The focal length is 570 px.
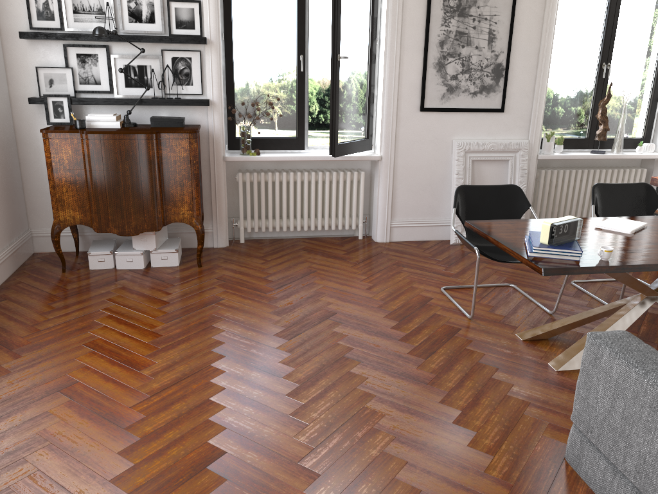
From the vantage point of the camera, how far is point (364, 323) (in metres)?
4.04

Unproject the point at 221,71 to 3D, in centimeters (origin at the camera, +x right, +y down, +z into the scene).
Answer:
(-99, -172, 522)

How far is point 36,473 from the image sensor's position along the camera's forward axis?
248 cm

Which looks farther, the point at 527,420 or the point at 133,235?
the point at 133,235

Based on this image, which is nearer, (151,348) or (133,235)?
(151,348)

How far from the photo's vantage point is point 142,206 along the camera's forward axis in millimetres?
4782

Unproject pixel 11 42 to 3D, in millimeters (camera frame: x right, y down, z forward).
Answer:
(-2707, -1844, 4853)

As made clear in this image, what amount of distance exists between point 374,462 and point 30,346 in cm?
236

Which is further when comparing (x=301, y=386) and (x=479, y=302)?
(x=479, y=302)

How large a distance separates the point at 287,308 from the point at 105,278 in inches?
65.7

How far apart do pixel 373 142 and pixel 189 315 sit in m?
2.85

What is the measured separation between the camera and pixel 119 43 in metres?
5.00

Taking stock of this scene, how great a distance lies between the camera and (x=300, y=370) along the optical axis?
3377 mm

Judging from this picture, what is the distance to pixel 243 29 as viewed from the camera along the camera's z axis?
540 centimetres

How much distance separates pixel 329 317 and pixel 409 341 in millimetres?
639

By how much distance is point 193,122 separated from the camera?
5.31 meters

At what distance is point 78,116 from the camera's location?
5.12 metres

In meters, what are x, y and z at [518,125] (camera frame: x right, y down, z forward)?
(1.95, -1.38, 5.88)

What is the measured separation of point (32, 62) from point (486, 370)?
177 inches

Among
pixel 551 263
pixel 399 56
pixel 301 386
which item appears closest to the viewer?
pixel 551 263

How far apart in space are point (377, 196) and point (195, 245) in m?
1.91

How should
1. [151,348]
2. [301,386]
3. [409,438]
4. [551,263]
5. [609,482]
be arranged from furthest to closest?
[151,348]
[301,386]
[551,263]
[409,438]
[609,482]

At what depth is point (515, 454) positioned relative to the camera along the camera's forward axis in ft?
8.76
